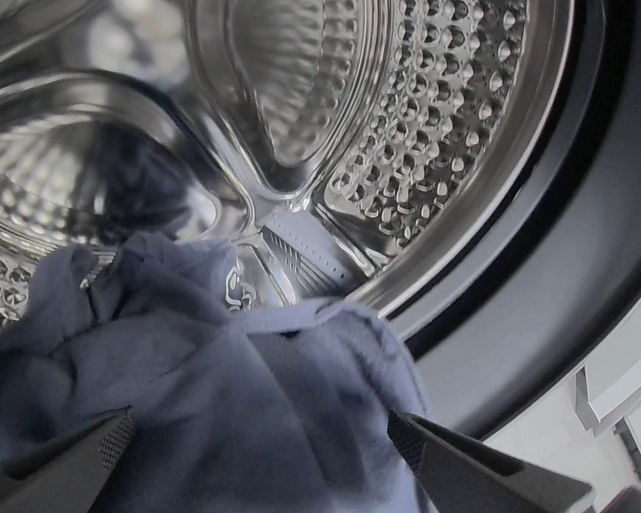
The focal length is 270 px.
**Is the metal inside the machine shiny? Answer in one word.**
Yes

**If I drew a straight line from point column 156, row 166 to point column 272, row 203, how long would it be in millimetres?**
147 mm

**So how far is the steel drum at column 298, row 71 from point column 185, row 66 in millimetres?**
123 mm

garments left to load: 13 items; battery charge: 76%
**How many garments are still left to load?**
13 items

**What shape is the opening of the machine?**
Round, like a circle

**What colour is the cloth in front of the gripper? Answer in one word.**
Blue

